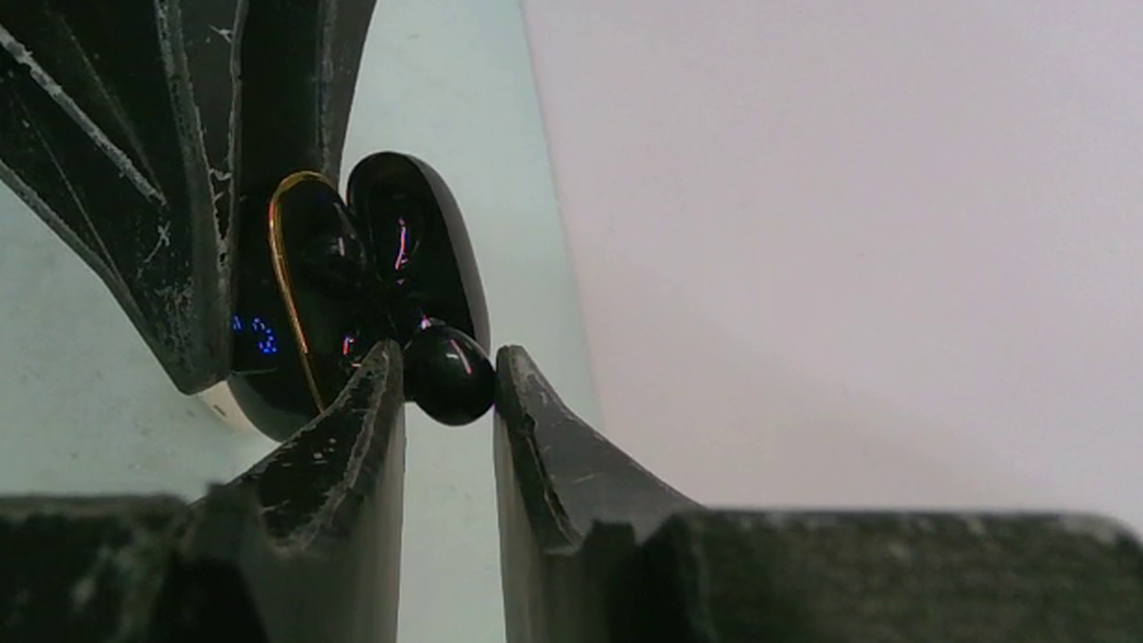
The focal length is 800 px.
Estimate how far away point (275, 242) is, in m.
0.143
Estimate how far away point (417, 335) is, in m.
0.147
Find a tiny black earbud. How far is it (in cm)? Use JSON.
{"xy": [448, 370], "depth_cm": 13.8}
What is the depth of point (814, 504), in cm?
66.3
